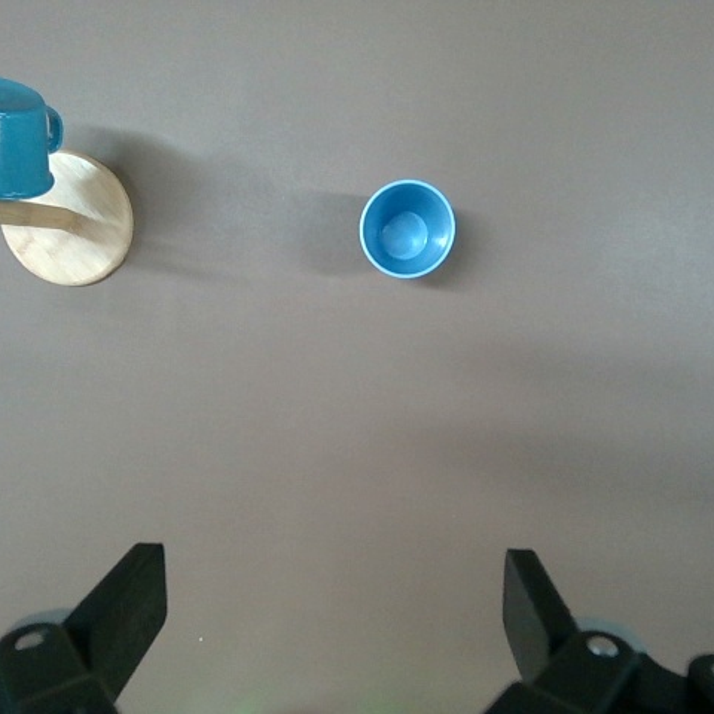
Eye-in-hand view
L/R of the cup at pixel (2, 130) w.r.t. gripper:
Left
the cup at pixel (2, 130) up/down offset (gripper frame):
Up: 20.9 cm
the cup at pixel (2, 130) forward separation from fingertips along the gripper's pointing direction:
27.0 cm
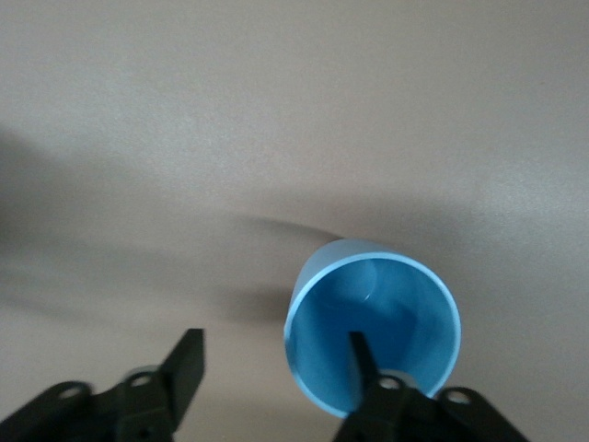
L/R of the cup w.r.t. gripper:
Right
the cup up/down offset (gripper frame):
Up: 0.9 cm
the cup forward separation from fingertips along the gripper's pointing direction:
10.0 cm
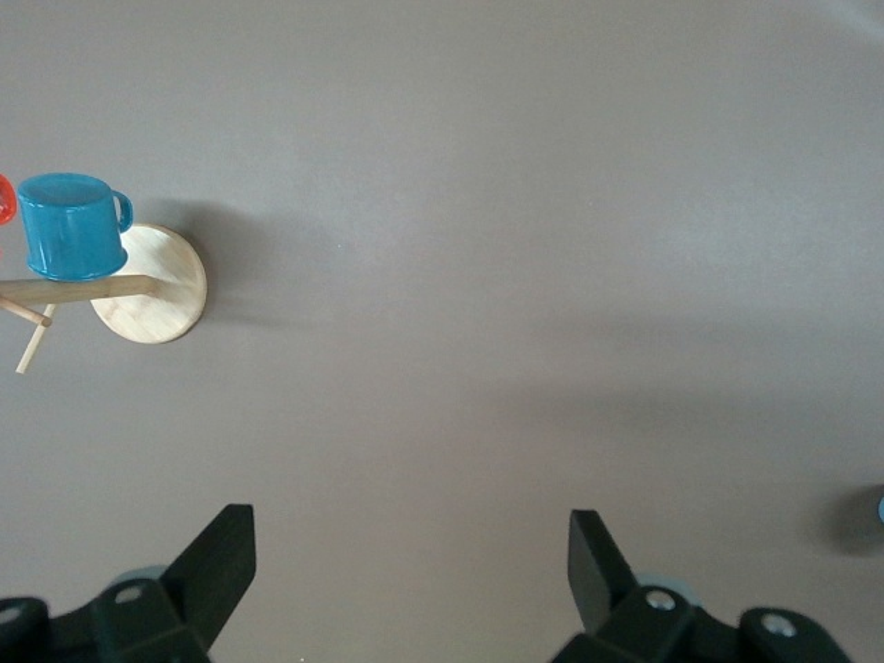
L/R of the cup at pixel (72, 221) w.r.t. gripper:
Left
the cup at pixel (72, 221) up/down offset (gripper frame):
Up: 13.2 cm
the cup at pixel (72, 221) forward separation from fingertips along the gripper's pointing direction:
27.6 cm
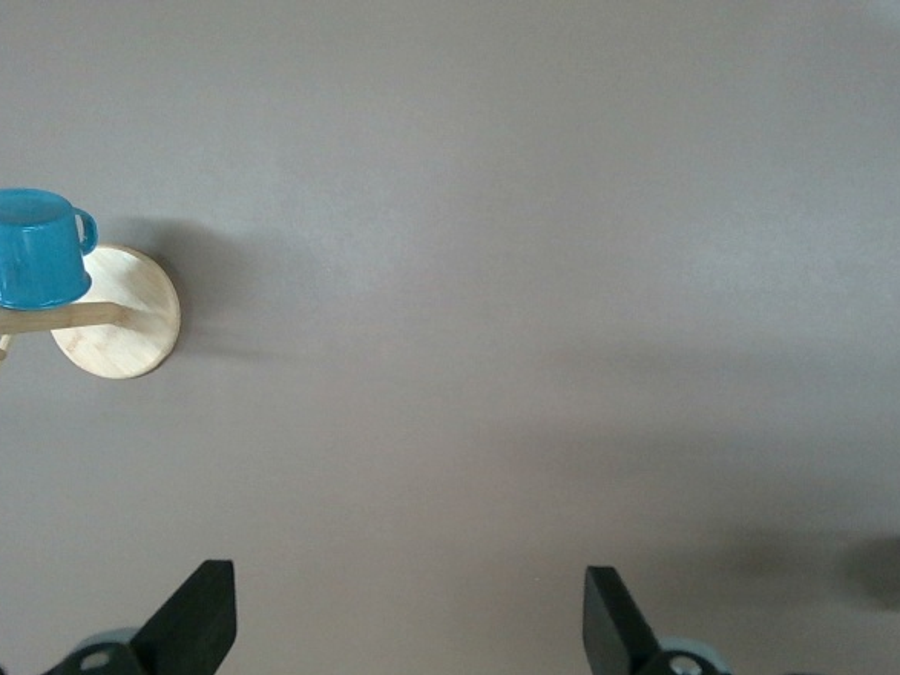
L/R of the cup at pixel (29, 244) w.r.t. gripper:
Left
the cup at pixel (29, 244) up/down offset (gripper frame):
Up: 13.3 cm
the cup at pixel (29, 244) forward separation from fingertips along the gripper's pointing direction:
27.4 cm
